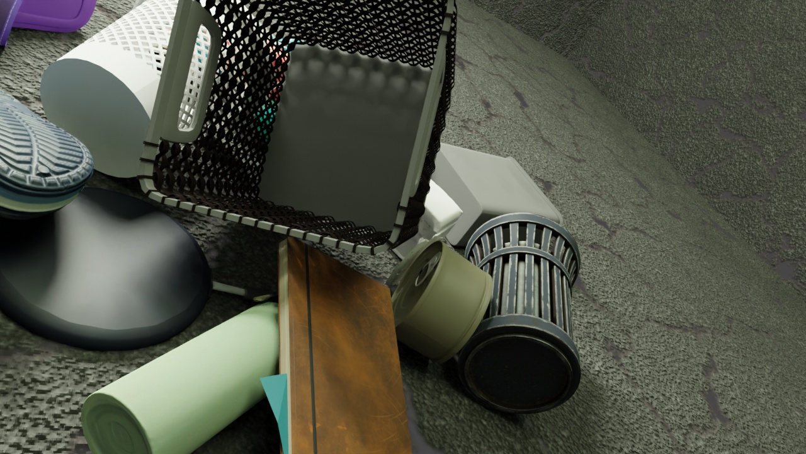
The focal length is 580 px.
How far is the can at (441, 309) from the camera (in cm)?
68.6
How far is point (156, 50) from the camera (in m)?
0.79
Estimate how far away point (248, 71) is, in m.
0.87
